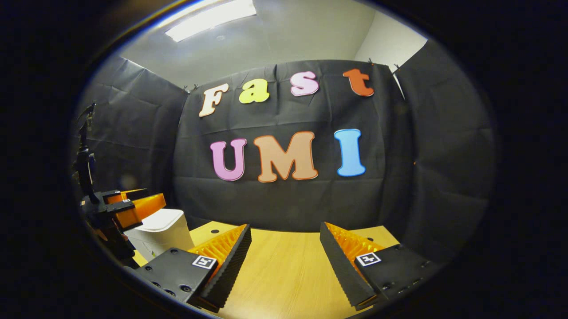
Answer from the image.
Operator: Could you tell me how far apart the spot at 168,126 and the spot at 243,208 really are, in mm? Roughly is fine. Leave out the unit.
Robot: 1262
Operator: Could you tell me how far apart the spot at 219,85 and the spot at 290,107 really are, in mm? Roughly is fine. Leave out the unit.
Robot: 862
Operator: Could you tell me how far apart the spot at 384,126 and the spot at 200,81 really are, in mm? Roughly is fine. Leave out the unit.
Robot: 2181
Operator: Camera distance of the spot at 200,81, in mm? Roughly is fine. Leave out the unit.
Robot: 1413
